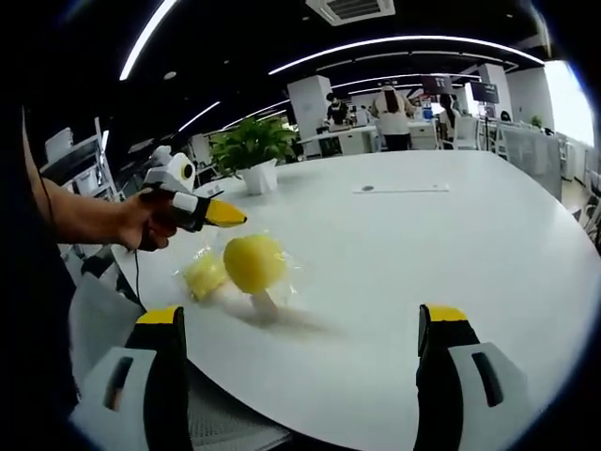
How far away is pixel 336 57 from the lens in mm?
3705

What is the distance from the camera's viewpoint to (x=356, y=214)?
458 mm

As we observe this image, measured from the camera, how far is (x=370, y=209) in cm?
46.4

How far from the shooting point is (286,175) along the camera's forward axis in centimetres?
102.0

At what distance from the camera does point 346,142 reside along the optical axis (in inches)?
119.02

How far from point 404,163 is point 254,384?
2.857 feet

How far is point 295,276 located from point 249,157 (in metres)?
0.57

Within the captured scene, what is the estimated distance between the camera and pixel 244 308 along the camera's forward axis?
0.927 feet

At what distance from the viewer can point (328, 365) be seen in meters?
0.17

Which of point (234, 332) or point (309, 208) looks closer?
point (234, 332)

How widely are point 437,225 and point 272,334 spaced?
1.169 ft

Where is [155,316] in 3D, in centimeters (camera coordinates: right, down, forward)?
(-7.7, 4.9, 7.4)

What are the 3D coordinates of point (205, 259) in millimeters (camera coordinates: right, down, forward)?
(-197, 77, 363)

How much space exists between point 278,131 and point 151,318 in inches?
31.06

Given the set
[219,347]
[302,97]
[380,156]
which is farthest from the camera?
[302,97]

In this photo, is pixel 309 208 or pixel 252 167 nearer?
pixel 309 208

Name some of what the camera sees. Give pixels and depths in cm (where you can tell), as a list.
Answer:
- clear plastic bag (274, 282)
- thin paper strip (401, 188): 52.6 cm
- potted plant (246, 150): 71.5 cm
- white table (451, 244): 27.2 cm

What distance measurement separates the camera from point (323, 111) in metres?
5.01
